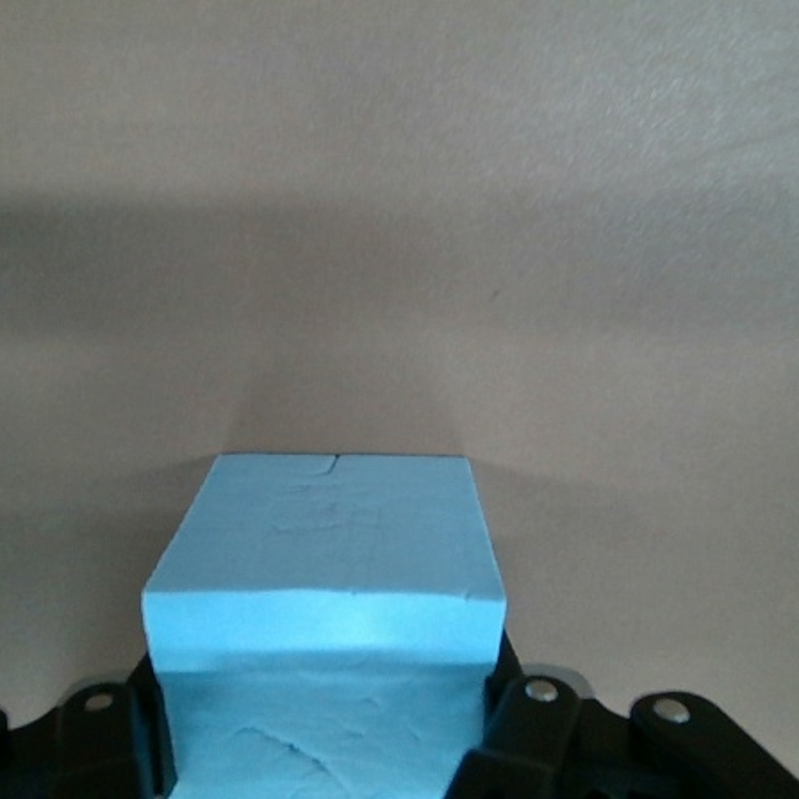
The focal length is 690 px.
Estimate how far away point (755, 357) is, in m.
0.16
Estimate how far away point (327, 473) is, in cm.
15.7
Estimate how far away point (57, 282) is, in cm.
15.6
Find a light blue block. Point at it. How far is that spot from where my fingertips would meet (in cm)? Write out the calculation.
Where the fingertips would meet: at (337, 625), depth ~ 16.4 cm
Light blue block: at (325, 594), depth ~ 11.7 cm
Ahead = object depth - fingertip depth = 11.7 - 16.4 = -4.7 cm
Right of the fingertips ~ 0.1 cm
Down from the fingertips ~ -2.2 cm
Straight-line distance = sqrt(ahead**2 + right**2 + down**2) = sqrt((-4.7)**2 + 0.1**2 + (-2.2)**2) = 5.2 cm
